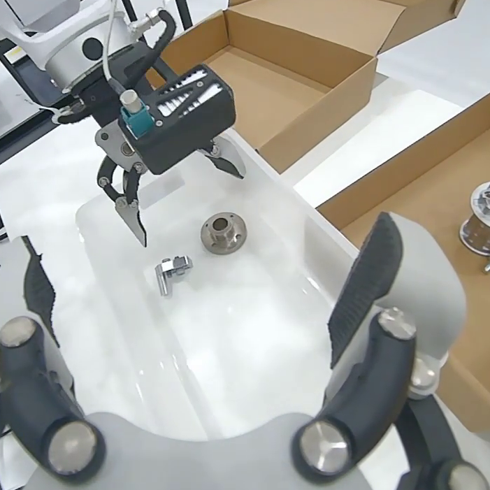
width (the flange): 5.5 cm
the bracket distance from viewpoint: 37.7 cm
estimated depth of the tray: 32.5 cm
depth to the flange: 38.3 cm
